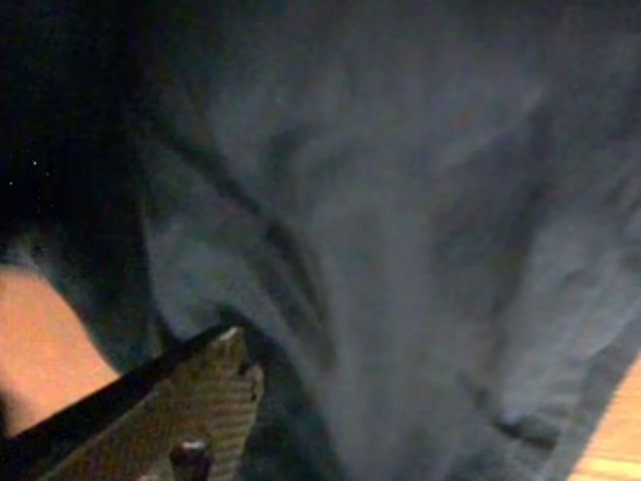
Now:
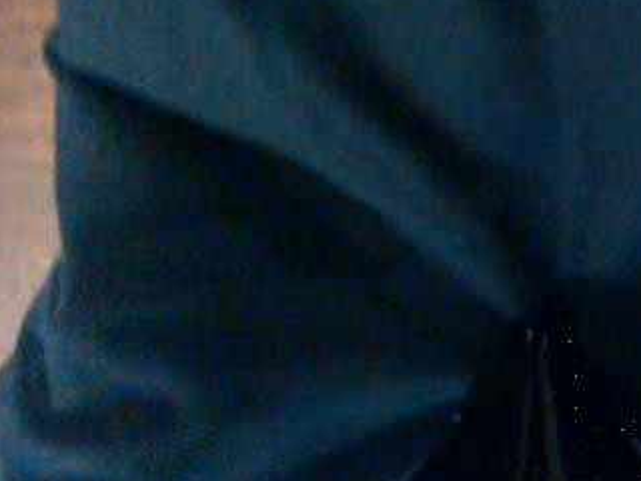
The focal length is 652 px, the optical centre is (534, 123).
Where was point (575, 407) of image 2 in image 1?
on the gripper
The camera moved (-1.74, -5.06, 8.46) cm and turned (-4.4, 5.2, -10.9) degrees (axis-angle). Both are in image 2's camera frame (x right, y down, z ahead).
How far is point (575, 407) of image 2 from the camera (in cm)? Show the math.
In image 1: it moves with the camera, so can't triangulate
Estimated depth ~ 6.8 cm
